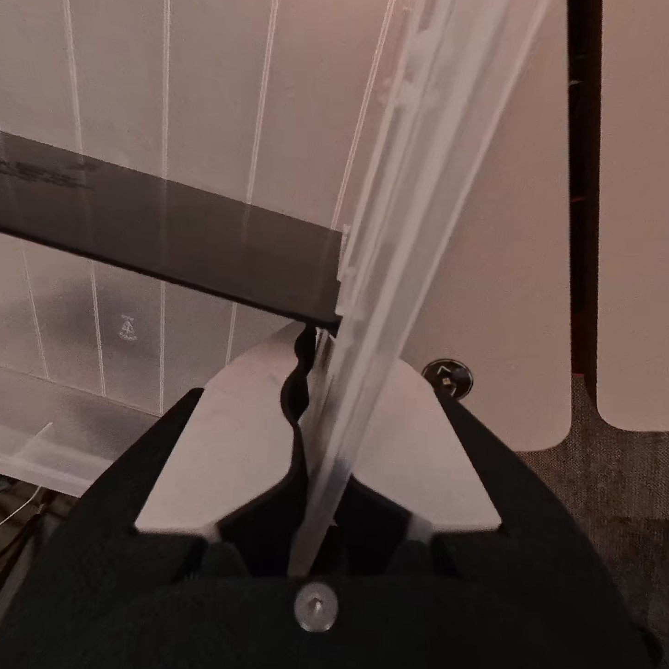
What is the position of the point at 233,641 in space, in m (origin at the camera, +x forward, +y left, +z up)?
(0.045, 0.013, -0.039)

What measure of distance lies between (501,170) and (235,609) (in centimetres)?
23.4

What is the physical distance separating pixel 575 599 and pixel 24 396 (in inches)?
9.62

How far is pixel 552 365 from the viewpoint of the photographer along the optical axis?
0.802 ft

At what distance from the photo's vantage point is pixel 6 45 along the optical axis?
0.13 m

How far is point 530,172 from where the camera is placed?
21.1cm

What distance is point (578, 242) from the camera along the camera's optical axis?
241mm

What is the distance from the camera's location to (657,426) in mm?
269

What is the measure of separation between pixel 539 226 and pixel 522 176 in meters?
0.03

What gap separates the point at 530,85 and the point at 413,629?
0.789 ft

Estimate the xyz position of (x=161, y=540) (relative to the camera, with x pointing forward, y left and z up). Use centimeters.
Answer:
(6.0, 2.9, -3.5)

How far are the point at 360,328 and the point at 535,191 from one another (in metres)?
0.19

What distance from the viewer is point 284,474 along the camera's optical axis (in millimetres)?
72

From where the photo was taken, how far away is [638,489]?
102.1cm

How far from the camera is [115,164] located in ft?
0.49

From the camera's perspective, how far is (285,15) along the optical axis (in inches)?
4.61

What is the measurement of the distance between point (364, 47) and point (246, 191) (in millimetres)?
62

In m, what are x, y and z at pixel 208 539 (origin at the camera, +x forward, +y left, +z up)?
(0.061, 0.021, -0.035)
